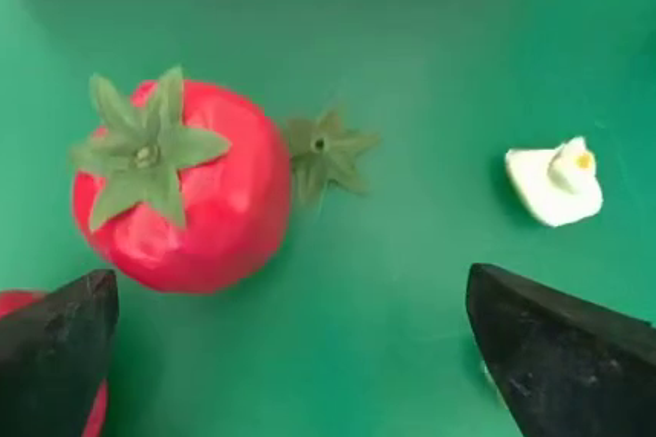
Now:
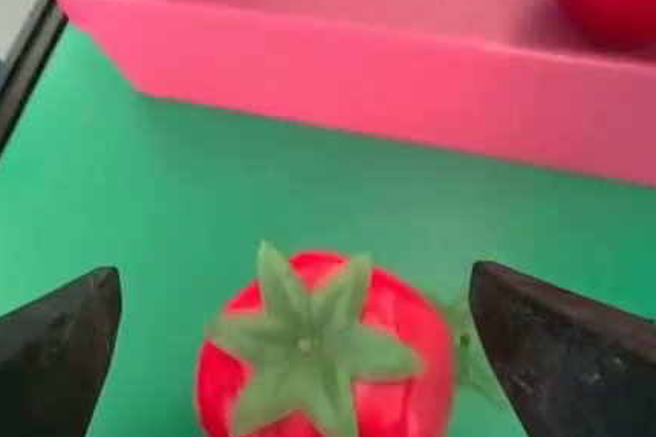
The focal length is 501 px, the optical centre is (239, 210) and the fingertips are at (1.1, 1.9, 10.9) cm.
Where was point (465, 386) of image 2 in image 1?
[325, 187]
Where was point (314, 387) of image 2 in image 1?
[152, 182]
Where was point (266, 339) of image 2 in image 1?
[112, 154]
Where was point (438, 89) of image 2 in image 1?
out of view
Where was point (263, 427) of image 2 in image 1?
[114, 217]
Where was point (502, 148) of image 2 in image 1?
out of view
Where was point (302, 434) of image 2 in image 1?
[147, 219]
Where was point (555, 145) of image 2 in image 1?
out of view
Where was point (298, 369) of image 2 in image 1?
[140, 172]
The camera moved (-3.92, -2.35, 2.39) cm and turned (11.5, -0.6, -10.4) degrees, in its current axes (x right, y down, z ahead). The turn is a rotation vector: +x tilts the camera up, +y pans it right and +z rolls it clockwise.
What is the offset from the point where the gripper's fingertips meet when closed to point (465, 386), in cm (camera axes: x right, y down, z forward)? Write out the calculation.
Same point in image 1: (325, 187)
Lens distortion: small
With the camera's turn undone = (325, 187) rotated by (-11.5, 0.6, 10.4) degrees = (325, 304)
Shift in x = 325 - 465 = -140 px
Pixels from centre = 325 - 239 = 86 px
Depth = (focal length * move right - pixels from centre * move ahead) / shift = (501 * (-3.92) - 86 * 2.39) / (-140) = (-1963.92 - 205.54) / (-140) = -2169.46 / (-140) = 15.5 cm
Right of the camera = (x - centre x) * depth / focal length = (465 - 239) * 15.5 / 501 = 7.0 cm
Down from the camera = (y - centre y) * depth / focal length = (386 - 210) * 15.5 / 501 = 5.4 cm
From the fingertips = (right, down, depth) - fingertips = (7.0, 5.4, 15.5) - (1.1, 1.9, 10.9) = (5.9, 3.5, 4.6) cm
Between the fingers? no
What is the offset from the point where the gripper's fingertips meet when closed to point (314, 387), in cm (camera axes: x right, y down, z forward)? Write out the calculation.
Same point in image 1: (152, 182)
Lens distortion: small
With the camera's turn undone = (152, 182) rotated by (-11.5, 0.6, 10.4) degrees = (154, 268)
Shift in x = 154 - 314 = -160 px
Pixels from centre = 154 - 239 = -85 px
Depth = (focal length * move right - pixels from centre * move ahead) / shift = (501 * (-3.92) - (-85) * 2.39) / (-160) = (-1963.92 - (-203.15)) / (-160) = -1760.77 / (-160) = 11.0 cm
Right of the camera = (x - centre x) * depth / focal length = (314 - 239) * 11.0 / 501 = 1.6 cm
Down from the camera = (y - centre y) * depth / focal length = (387 - 210) * 11.0 / 501 = 3.9 cm
From the fingertips = (right, down, depth) - fingertips = (1.6, 3.9, 11.0) - (1.1, 1.9, 10.9) = (0.5, 2.0, 0.1) cm
Between the fingers? no
